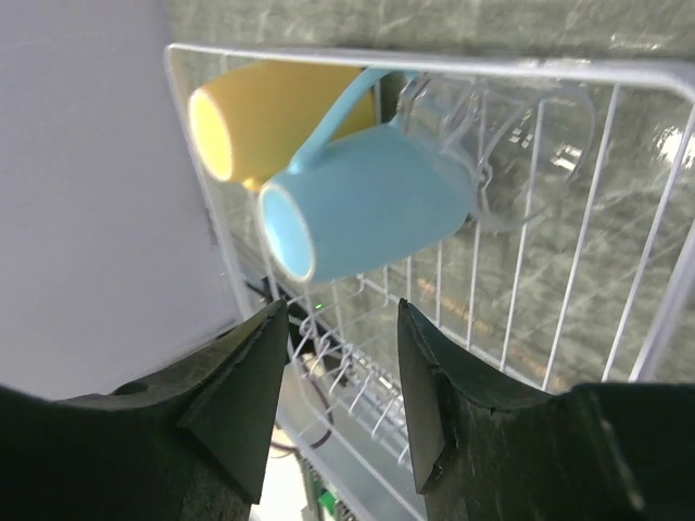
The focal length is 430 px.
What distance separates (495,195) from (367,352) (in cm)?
29.0

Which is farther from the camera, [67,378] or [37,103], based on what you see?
[67,378]

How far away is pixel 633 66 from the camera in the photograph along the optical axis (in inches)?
7.23

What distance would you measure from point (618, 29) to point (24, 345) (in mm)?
826

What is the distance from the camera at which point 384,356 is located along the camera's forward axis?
47.6 cm

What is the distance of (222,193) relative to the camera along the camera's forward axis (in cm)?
66.5

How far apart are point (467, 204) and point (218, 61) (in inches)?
14.66

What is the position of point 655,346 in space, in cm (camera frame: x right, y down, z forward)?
(16.2, 4.8, 22.8)

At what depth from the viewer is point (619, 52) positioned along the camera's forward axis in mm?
186

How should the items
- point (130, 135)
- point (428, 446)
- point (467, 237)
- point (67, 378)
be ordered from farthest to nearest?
point (67, 378), point (130, 135), point (467, 237), point (428, 446)

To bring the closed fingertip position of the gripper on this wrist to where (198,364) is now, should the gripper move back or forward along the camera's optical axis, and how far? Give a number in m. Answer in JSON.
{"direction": "back", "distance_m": 0.060}

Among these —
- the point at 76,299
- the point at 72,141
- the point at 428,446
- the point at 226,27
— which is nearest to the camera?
the point at 428,446

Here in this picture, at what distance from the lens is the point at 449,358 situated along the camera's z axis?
91 millimetres

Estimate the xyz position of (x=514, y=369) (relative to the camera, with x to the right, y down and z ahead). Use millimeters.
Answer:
(121, 85, 323)

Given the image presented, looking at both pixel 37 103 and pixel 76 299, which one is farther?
pixel 76 299

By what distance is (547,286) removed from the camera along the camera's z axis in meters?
0.267

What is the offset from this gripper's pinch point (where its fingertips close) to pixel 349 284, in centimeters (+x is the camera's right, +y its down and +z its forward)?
(-0.2, 1.1, 31.8)

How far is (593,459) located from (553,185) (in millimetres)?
232

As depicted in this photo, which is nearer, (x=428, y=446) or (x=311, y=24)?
(x=428, y=446)

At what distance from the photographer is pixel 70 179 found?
582 millimetres

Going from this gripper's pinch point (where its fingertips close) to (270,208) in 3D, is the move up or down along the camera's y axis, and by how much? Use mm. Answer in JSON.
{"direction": "up", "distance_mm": 45}

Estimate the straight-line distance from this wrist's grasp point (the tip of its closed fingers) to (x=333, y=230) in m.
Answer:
0.071

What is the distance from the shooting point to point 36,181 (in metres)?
0.557

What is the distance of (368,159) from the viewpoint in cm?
22.4

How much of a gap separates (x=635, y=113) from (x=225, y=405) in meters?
0.209

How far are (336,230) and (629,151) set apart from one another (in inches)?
5.68

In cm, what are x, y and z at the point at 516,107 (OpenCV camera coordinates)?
(8.9, -8.3, 23.3)
